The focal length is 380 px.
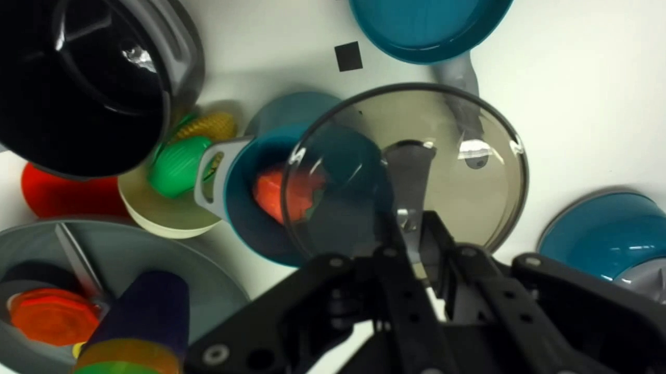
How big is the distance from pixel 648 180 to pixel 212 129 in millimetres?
403

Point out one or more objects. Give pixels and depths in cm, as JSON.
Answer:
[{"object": "black pot", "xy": [94, 98], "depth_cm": 27.5}, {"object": "blue pot", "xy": [266, 240], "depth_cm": 27.2}, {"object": "lid", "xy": [409, 162], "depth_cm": 16.2}]

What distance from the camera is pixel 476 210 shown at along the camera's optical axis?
0.172 metres

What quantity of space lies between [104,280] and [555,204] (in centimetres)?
42.9

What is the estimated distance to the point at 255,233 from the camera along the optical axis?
269mm

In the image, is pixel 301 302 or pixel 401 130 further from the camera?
pixel 401 130

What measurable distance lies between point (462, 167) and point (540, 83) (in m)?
0.200

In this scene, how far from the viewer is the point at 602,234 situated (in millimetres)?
356

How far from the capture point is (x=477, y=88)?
285 mm

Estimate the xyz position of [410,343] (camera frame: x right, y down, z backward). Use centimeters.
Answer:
(1.6, 3.2, -7.9)

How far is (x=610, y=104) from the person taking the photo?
0.325 metres

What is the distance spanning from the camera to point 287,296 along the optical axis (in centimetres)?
10.4

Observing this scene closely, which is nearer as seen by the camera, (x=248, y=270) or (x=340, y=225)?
(x=340, y=225)

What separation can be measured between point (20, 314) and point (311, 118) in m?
0.307

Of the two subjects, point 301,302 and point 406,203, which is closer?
point 301,302

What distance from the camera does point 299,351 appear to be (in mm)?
102

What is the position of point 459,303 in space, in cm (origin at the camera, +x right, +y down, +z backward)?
(3.9, 3.6, -12.0)

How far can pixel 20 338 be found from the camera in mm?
362
